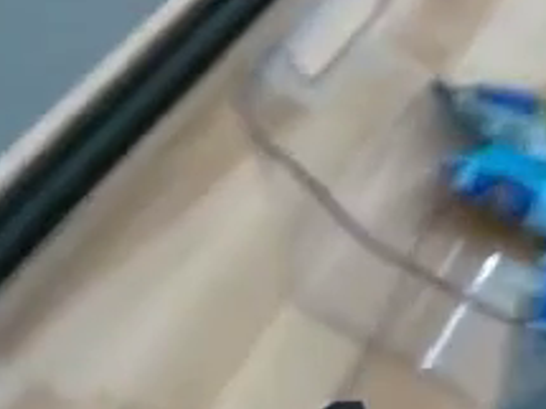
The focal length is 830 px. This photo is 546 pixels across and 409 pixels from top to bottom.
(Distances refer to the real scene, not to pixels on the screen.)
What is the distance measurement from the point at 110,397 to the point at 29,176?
9.8 cm

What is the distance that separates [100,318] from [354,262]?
0.103m

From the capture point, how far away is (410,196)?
372 mm

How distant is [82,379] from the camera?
12.81 inches

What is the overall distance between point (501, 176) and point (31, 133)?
0.199 m

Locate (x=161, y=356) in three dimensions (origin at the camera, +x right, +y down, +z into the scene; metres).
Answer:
(-0.042, 0.059, 0.330)

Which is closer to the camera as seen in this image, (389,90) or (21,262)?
(21,262)

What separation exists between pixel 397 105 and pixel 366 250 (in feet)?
0.274

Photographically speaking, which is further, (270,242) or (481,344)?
(270,242)

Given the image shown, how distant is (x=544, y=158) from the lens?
35.5 cm

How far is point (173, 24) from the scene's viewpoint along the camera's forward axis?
411 mm

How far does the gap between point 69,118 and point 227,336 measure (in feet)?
0.386

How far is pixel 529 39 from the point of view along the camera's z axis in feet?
1.405

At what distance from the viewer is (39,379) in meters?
0.326

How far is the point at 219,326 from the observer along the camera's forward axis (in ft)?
1.105

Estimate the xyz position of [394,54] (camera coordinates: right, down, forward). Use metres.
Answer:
(0.062, -0.075, 0.420)

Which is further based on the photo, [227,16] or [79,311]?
[227,16]

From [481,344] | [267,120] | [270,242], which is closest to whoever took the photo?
[481,344]

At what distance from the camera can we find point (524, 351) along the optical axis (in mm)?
324

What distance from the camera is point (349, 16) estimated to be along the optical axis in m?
0.434

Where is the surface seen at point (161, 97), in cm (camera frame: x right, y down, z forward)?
(-4.7, -4.6, 39.3)

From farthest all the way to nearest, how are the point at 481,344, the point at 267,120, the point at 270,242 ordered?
the point at 267,120 → the point at 270,242 → the point at 481,344

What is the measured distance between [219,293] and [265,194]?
5.2cm
